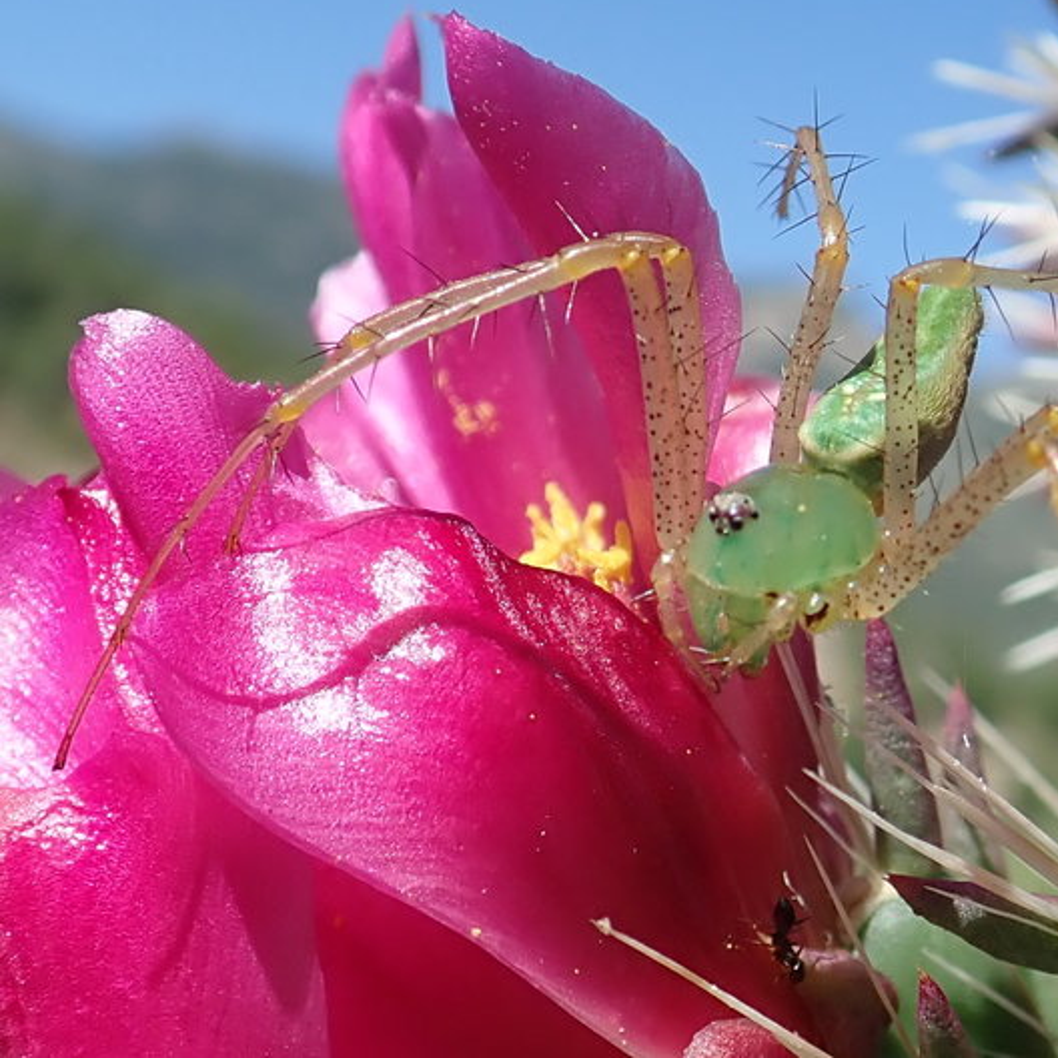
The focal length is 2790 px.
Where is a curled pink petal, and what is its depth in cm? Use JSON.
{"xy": [594, 195], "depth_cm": 10.9}
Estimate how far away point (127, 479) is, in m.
0.101
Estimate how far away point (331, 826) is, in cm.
9.1
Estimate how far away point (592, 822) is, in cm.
9.7
